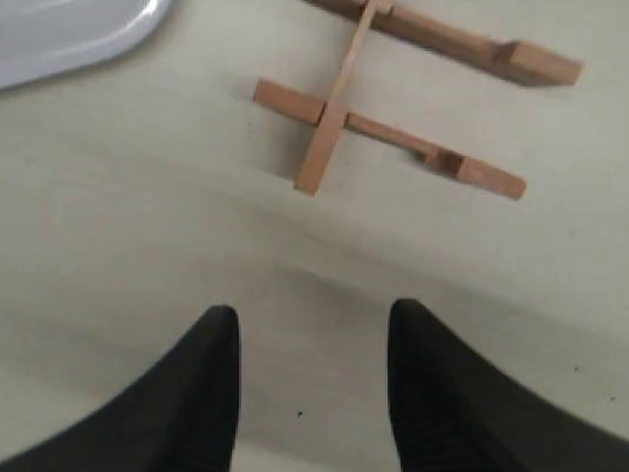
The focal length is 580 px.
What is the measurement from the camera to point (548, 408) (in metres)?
0.078

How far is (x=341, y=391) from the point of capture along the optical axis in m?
0.192

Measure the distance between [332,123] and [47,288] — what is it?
0.105 m

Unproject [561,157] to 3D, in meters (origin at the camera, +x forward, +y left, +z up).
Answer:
(0.178, -0.075, 0.024)

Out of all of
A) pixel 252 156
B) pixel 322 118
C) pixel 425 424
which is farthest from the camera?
pixel 252 156

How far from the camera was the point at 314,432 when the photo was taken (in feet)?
0.641

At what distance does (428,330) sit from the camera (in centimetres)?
10.2

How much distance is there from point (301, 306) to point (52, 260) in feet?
0.263

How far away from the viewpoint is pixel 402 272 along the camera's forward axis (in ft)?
0.605

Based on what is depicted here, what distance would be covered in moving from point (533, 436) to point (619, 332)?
141 millimetres

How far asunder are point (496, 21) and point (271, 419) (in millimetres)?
143

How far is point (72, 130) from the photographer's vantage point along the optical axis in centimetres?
17.2

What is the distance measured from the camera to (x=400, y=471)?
0.653 ft

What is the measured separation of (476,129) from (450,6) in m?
0.037

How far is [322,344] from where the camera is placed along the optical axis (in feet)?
0.619

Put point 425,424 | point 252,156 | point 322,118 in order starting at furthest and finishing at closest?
point 252,156
point 322,118
point 425,424

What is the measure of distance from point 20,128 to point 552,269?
16.9cm

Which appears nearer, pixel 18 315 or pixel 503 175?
pixel 503 175

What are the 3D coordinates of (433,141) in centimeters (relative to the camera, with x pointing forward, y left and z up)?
(17.6, -3.6, 2.9)

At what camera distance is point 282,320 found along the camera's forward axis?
7.35 inches

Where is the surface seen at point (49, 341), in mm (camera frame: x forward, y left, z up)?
(186, 85, -34)

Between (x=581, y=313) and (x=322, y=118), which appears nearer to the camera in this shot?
(x=322, y=118)

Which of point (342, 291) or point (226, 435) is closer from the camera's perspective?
point (226, 435)
